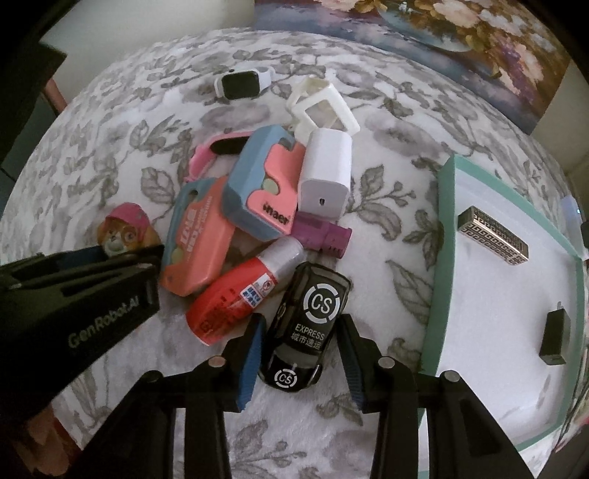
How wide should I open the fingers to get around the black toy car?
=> about 2.9 centimeters
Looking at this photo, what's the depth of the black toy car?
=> about 10.1 centimeters
